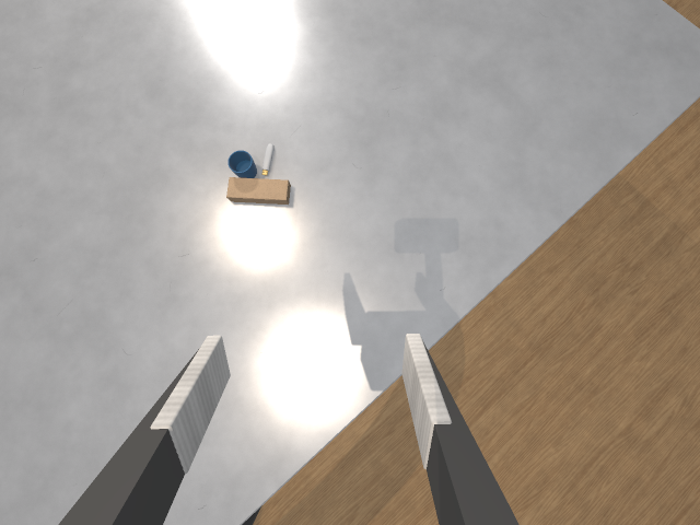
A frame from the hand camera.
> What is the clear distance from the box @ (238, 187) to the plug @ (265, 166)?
1.2 centimeters.
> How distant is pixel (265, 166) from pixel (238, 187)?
4.9 centimeters.
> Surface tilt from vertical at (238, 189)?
90 deg.
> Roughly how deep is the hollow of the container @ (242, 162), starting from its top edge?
2.2 centimeters.
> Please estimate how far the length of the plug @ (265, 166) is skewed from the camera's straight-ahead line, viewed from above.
11 deg.
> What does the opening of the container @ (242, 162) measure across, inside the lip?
3.0 centimeters.
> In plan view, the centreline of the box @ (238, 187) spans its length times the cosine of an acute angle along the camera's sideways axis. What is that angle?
3 deg.
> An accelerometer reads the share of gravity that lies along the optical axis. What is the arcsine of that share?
79 deg.
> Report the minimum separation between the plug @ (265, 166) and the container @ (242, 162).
0.7 centimeters.
